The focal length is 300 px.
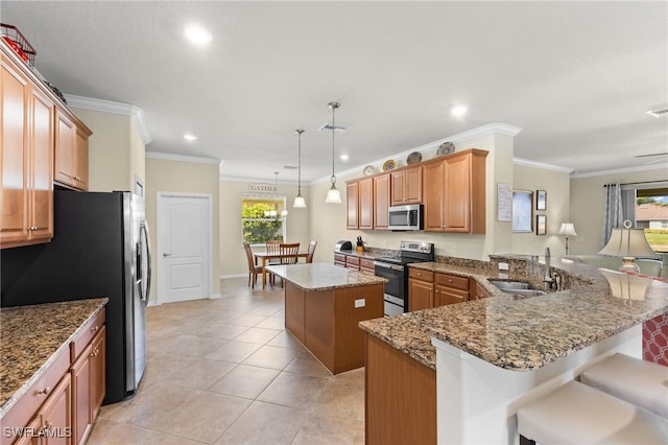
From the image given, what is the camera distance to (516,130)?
3.77 metres

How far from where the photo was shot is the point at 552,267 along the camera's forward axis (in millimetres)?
2549

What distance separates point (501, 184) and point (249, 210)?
6168mm

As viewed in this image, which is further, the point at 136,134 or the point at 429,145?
the point at 429,145

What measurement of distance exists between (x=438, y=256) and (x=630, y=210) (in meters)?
4.72

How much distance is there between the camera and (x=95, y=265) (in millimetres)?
2285

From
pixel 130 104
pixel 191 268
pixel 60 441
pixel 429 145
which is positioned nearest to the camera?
pixel 60 441

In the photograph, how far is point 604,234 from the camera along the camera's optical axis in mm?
6320

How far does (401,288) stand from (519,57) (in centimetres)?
306

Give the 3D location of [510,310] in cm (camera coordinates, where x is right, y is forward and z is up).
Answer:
(73, 126, -37)

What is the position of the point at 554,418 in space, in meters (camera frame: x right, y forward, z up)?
(0.73, 1.00, -0.64)

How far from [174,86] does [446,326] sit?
113 inches

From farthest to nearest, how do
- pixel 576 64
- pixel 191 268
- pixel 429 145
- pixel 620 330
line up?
pixel 191 268, pixel 429 145, pixel 576 64, pixel 620 330

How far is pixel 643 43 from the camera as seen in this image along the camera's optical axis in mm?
1979

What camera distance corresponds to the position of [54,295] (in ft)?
7.17

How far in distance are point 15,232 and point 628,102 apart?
4924 millimetres

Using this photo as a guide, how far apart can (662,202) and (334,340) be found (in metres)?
7.04

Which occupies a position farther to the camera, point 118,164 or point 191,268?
point 191,268

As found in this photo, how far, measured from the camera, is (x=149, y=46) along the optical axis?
2057 millimetres

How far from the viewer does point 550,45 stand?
2.01m

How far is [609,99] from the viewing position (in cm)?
290

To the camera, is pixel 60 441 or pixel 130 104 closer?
pixel 60 441

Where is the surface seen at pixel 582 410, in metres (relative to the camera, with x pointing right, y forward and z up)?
(0.85, 1.04, -0.64)
